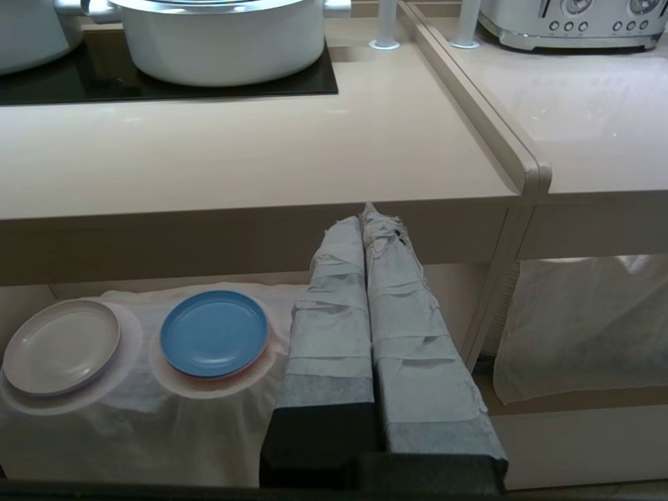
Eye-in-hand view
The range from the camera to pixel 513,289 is 29 inches.
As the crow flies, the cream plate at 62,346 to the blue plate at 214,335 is 11 inches.
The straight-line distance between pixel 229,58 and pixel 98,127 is 8 inches.
